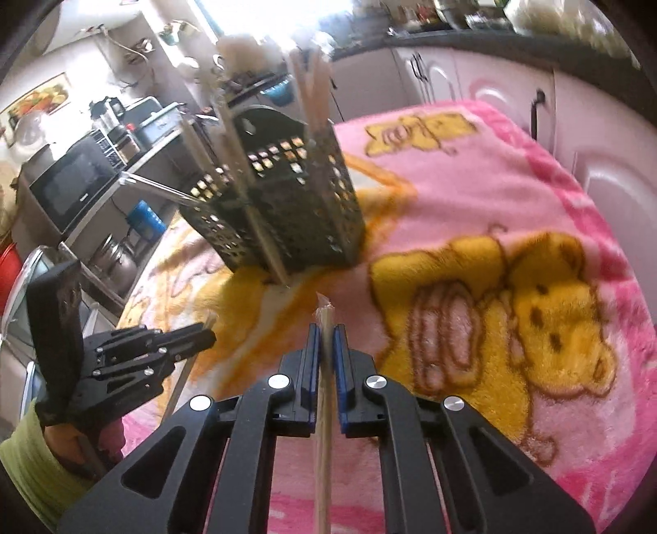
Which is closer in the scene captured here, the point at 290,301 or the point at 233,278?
the point at 290,301

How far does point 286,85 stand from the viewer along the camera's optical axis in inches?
42.38

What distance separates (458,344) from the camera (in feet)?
0.514

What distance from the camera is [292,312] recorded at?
23.1 cm

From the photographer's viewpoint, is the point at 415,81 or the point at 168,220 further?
the point at 168,220

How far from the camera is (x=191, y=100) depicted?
4.435ft

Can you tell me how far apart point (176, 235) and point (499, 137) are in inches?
26.04

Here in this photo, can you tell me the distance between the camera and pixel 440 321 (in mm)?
173

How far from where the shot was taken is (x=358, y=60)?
1.009 m

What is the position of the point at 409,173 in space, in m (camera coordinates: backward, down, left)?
(-0.300, -0.126, -0.108)

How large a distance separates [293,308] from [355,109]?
1.422 meters

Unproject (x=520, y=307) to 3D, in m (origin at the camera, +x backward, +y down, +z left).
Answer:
(-0.148, 0.028, -0.147)

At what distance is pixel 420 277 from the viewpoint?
0.635ft

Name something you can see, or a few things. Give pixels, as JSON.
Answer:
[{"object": "green sleeve", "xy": [29, 459]}, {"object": "microwave", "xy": [69, 185]}]

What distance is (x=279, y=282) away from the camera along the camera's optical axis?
25.9cm

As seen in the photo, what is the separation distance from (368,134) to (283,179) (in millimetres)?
337

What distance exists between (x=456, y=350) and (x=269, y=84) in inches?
60.47
